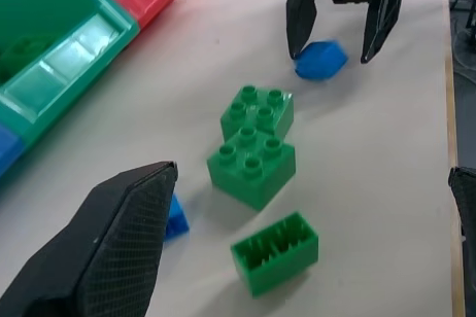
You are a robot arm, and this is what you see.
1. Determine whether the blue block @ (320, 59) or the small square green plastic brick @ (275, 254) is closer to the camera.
the small square green plastic brick
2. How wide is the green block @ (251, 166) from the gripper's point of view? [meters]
0.035 m
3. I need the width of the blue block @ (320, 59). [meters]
0.034 m
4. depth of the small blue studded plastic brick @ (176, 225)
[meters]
0.189 m
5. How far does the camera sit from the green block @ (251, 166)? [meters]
0.196 m
